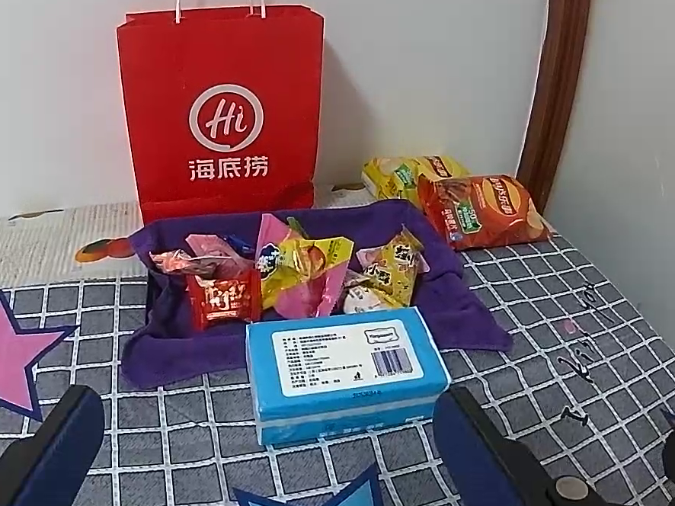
Of two statements, 'the purple cloth at (164,353) is left of the centre' and 'the purple cloth at (164,353) is right of the centre', which is true, the first or the second?
the first

If I poke the orange chip bag at (473,212) on its left side, will it slide toward the centre of the photo?
no

